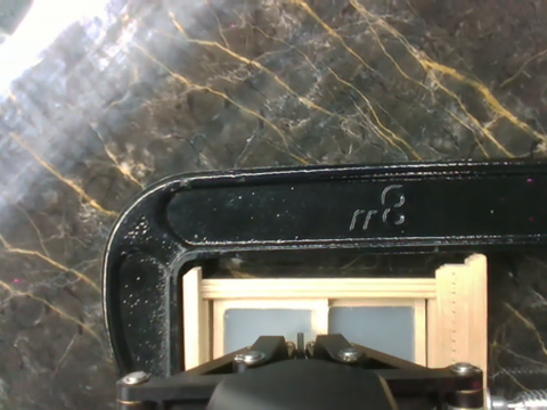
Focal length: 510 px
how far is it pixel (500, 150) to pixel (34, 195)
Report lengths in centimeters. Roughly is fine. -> Close to 24 cm.
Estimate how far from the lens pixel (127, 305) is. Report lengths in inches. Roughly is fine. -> 10 in or so.
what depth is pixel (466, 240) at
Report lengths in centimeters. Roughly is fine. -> Its depth is about 25 cm.
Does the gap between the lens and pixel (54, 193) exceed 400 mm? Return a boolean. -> False
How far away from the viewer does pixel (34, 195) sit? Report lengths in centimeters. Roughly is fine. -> Approximately 28 cm.
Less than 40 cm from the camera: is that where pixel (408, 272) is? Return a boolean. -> True
